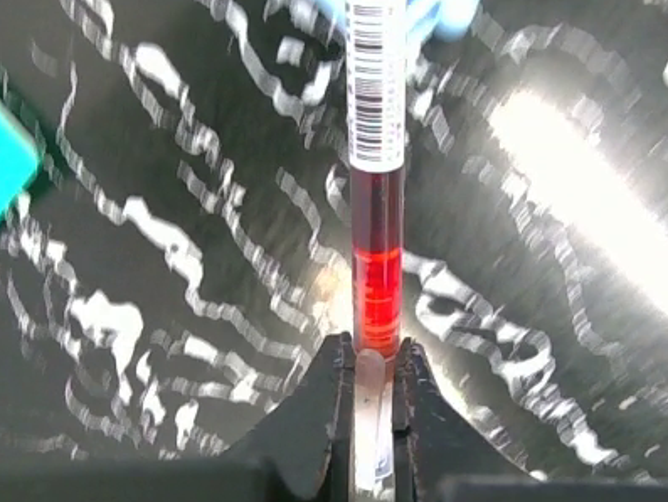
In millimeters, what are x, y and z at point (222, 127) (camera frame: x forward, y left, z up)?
(325, 53, 60)

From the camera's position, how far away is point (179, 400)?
0.349m

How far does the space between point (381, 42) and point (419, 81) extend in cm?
21.9

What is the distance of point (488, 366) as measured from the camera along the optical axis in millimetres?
330

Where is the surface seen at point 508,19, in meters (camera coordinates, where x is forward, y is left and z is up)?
(0.304, -0.082, 0.109)

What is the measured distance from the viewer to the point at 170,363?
1.135ft

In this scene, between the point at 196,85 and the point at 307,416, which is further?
the point at 196,85

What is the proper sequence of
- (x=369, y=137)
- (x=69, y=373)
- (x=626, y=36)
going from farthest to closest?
(x=69, y=373)
(x=626, y=36)
(x=369, y=137)

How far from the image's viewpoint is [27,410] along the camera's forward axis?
1.173 feet

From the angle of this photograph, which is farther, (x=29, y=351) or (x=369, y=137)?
(x=29, y=351)

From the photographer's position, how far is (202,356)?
344 mm

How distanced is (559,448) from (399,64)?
0.936ft

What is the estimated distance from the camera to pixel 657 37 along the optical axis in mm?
298

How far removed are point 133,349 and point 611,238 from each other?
9.80 inches

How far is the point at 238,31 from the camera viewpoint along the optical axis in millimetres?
318

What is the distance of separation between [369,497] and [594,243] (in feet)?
0.583

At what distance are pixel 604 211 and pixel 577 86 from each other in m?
0.062

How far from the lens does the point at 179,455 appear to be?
353mm

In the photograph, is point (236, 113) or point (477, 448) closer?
point (477, 448)

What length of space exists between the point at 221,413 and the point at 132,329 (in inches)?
2.49

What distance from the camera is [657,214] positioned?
1.017 feet

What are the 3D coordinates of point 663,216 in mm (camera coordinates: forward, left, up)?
(310, -162, 17)

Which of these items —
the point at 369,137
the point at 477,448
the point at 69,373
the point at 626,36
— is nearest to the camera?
the point at 477,448
